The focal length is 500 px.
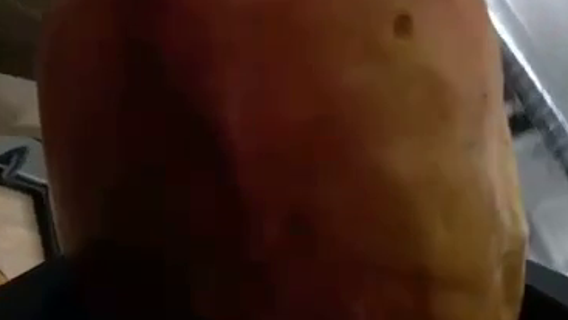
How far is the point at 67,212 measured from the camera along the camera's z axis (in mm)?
73

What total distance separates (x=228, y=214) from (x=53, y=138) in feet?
0.098

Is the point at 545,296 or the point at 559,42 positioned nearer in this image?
the point at 545,296

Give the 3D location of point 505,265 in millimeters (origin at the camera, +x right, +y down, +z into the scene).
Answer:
(31, 15, 72)

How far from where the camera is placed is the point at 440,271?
0.221 feet

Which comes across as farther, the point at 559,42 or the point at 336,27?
the point at 559,42

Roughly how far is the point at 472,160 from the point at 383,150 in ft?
0.043

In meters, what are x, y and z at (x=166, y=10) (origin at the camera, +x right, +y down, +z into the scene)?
(-0.015, -0.019, 0.062)

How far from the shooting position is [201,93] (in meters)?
0.061

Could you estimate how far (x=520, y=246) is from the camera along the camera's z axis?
0.247ft

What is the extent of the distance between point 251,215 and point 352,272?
1.5cm

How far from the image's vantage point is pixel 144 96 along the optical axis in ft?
0.208

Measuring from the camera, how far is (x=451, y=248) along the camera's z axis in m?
0.068

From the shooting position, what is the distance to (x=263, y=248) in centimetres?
6.3

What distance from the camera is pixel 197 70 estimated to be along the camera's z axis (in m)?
0.061

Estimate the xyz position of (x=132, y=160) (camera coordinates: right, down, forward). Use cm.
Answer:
(-2.0, 0.0, 6.6)

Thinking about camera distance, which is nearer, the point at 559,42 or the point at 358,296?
the point at 358,296

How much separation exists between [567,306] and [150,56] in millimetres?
68

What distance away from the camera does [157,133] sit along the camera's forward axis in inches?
2.51
